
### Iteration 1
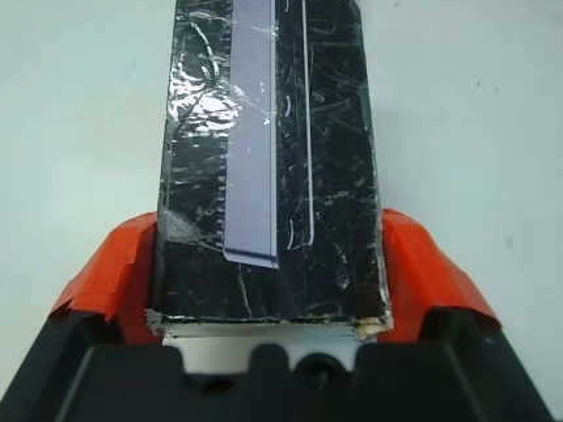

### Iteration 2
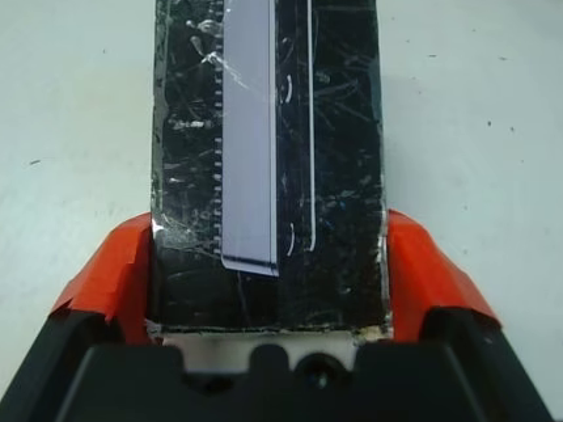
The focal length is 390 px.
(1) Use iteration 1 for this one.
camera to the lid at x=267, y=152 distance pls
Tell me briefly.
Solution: The lid at x=267, y=152 sits about 0.114 m away.
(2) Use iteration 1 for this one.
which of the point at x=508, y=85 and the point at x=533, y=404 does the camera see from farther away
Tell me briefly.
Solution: The point at x=508, y=85, I'd say.
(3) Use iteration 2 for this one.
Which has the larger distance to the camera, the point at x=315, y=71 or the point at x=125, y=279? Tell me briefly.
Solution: I'd go with the point at x=315, y=71.
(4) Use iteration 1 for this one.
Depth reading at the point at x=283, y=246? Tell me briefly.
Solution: Its depth is about 0.102 m.
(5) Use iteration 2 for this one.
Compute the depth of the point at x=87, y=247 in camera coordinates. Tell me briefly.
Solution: The point at x=87, y=247 sits about 0.124 m away.
